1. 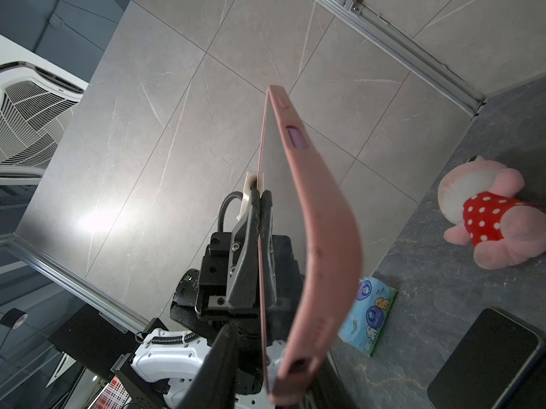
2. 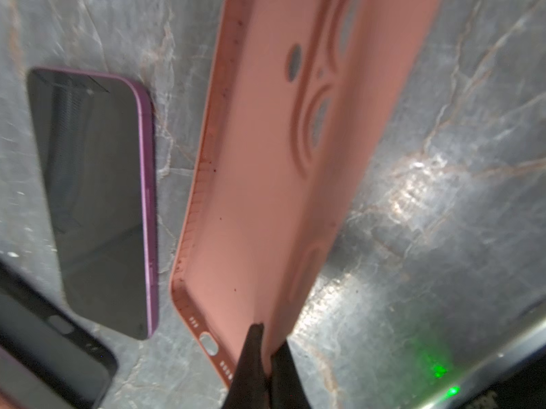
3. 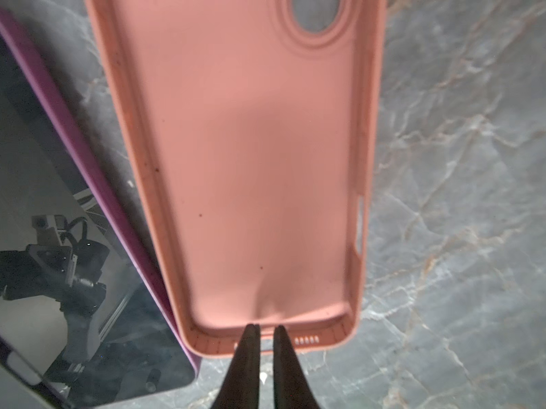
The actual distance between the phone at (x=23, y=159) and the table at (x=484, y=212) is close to 6.9 inches.
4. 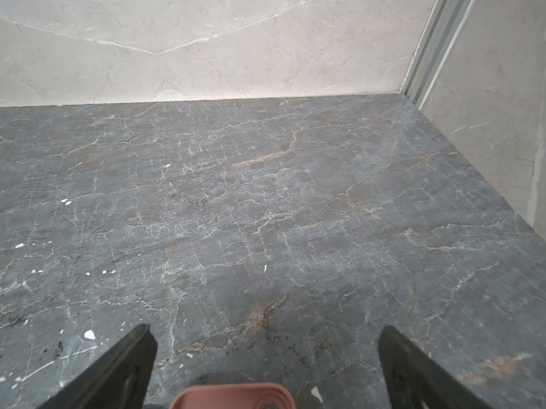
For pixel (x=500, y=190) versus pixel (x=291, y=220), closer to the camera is pixel (x=291, y=220).
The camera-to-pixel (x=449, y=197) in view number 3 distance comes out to 3.6 inches.
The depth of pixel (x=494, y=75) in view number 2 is 3.2 inches.
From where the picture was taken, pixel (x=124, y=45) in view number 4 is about 13.6 inches away.
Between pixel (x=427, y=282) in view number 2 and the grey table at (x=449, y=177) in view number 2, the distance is 1.8 inches.
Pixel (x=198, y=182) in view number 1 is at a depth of 26.2 inches.
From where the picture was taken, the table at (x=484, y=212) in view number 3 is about 3.7 inches away.
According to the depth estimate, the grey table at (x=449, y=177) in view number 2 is 3.7 inches from the camera.
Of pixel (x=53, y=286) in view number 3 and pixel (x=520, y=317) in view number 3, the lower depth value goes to pixel (x=53, y=286) in view number 3.
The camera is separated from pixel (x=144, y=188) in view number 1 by 26.2 inches.
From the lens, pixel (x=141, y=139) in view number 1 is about 25.8 inches away.
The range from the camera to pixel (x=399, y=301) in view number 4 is 7.2 inches.
